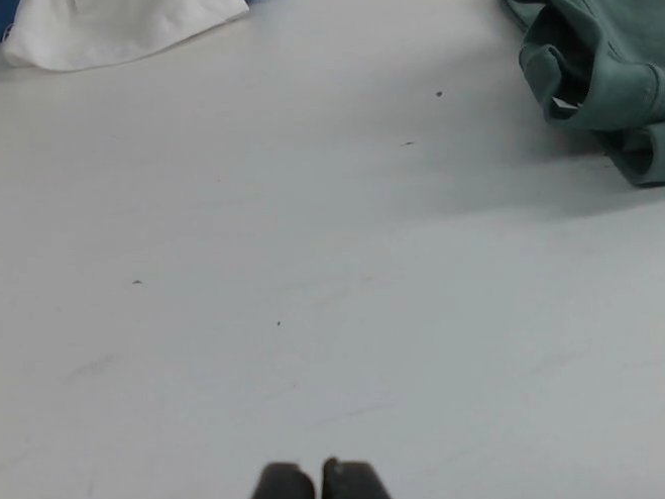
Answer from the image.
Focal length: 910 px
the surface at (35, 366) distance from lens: 33.3 cm
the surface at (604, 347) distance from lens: 31.0 cm
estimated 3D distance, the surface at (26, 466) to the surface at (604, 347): 19.7 cm
